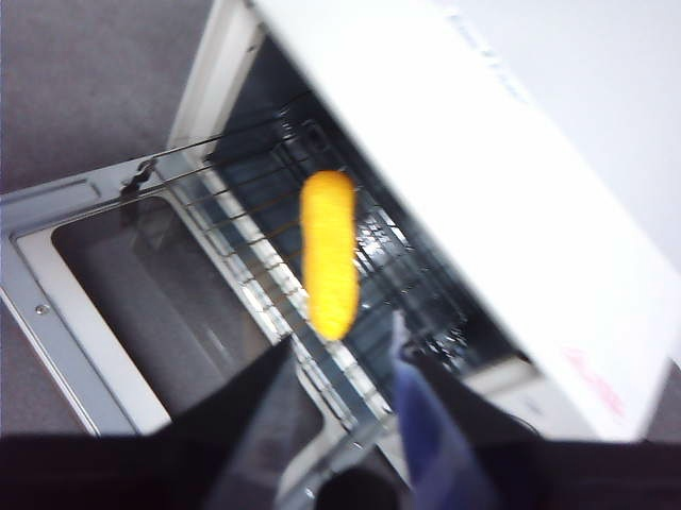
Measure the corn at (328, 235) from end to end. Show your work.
Real size ≈ 12.5 cm
Edge pixels: (325, 170), (333, 339)
Apparent size = √((333 − 325)² + (339 − 170)²) = 169 px
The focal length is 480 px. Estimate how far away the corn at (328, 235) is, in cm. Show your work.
Depth = focal length × real size ÷ apparent size = 480 × 12.5 ÷ 169 = 35.5 cm
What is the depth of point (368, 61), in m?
0.300
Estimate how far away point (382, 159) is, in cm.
26.5
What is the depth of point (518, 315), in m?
0.255
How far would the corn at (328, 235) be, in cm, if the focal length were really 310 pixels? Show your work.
Depth = focal length × real size ÷ apparent size = 310 × 12.5 ÷ 169 = 22.9 cm
